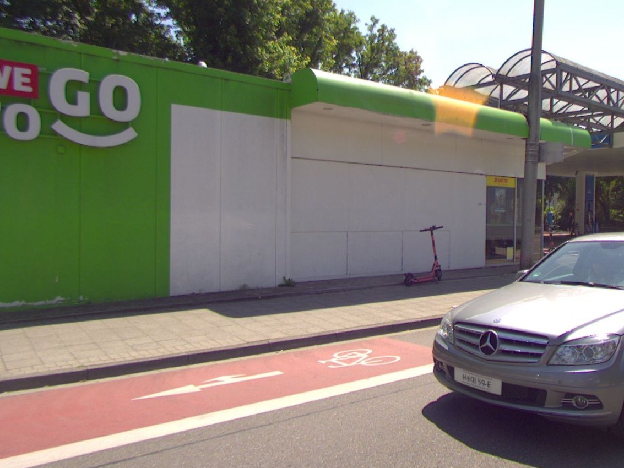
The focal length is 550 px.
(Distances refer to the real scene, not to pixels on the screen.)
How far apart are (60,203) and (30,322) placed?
1766 millimetres

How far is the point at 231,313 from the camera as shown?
27.1 ft

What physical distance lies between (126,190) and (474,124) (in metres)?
7.38

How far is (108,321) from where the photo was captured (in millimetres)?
7695

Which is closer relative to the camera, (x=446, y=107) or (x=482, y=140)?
(x=446, y=107)

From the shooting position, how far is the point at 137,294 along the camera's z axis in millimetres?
9077

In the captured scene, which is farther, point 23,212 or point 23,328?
point 23,212

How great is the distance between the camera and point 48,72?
8285 mm

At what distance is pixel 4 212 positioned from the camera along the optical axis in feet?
26.6

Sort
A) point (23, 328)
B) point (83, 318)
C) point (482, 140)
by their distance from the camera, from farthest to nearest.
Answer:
point (482, 140) → point (83, 318) → point (23, 328)

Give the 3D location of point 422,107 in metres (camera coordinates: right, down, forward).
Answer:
(2.29, -2.52, 11.05)

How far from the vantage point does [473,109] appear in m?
12.0

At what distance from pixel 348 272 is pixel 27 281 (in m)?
5.83

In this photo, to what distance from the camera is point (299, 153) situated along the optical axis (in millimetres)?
10865

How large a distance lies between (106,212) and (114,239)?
42 cm

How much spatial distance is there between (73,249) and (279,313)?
318 centimetres

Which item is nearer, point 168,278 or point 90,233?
point 90,233

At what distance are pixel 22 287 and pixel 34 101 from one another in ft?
8.32

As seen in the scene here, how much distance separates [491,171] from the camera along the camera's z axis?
14.1 meters

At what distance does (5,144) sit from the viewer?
8061 millimetres

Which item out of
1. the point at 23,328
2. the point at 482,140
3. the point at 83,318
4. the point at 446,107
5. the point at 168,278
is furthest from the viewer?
the point at 482,140

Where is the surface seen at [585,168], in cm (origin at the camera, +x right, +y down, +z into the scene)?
(1966, -454, 3722)

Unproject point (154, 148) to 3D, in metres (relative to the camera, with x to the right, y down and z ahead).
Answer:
(-2.49, -1.32, 9.12)
